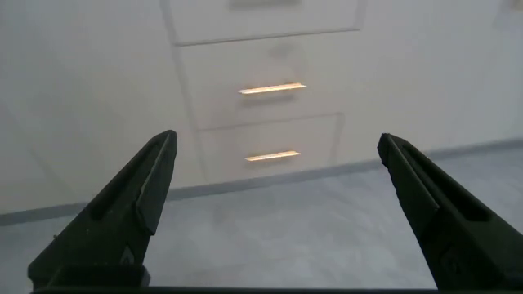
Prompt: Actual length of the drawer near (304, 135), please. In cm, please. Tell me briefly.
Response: Approximately 37.5 cm.

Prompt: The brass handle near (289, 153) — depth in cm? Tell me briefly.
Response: Roughly 76.8 cm from the viewpoint.

